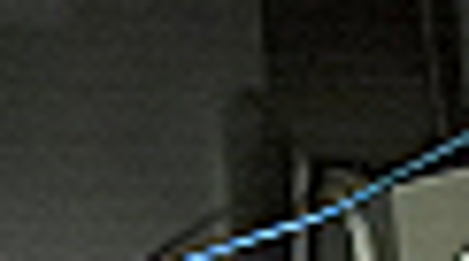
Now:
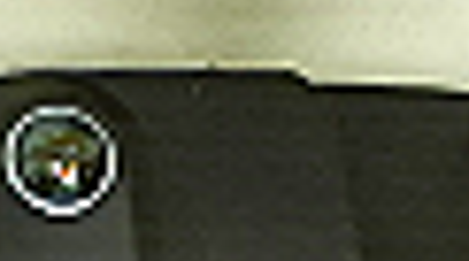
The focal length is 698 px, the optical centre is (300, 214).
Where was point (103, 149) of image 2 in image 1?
out of view
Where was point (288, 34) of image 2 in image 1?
out of view
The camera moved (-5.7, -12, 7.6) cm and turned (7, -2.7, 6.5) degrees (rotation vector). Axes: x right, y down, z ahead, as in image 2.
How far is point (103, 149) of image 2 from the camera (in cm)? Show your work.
In image 1: out of view, so can't triangulate
Depth by eye ≈ 36.9 cm
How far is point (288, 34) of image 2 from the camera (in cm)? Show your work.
In image 1: out of view, so can't triangulate
Depth by eye ≈ 79.2 cm
